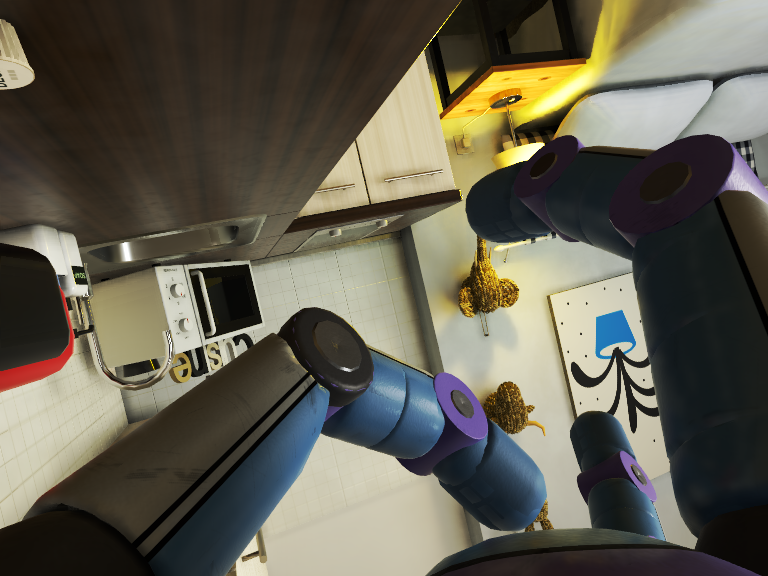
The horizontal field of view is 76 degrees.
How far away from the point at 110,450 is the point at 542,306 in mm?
2286

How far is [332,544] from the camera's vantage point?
2.002 meters

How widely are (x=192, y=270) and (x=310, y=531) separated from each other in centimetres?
118.8

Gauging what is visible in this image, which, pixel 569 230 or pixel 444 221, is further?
pixel 444 221

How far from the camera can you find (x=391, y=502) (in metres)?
2.091

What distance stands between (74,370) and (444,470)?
4.868ft

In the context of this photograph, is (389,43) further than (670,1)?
No

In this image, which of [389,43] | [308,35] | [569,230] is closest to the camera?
[569,230]

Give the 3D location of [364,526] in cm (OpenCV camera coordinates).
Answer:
(-8.2, 99.8, 204.8)

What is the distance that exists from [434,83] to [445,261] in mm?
770

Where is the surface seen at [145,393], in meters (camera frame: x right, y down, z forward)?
(-0.882, 0.390, 1.810)

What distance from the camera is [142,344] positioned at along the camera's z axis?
1.371 meters

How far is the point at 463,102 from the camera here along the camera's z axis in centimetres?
178.7

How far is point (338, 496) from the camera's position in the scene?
2015 millimetres

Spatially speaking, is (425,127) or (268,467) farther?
(425,127)

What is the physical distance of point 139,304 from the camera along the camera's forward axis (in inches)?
53.58

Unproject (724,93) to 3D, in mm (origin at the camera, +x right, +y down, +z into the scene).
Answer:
(1434, -819, 2061)

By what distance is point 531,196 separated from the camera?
12.0 centimetres

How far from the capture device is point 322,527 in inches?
78.45

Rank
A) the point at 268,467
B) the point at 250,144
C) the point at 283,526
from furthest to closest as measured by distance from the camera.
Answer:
1. the point at 283,526
2. the point at 250,144
3. the point at 268,467

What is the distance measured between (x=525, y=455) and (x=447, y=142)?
6.918 ft

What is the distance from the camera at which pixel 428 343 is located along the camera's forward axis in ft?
7.021

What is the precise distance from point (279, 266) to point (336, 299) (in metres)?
0.272
